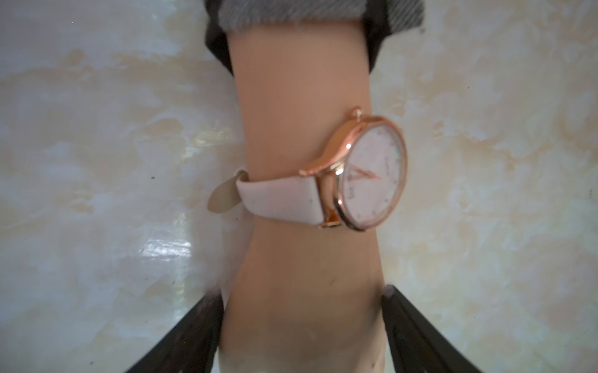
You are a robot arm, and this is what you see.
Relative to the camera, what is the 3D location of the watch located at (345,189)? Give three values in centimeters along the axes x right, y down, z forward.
(1.5, 0.2, 6.3)
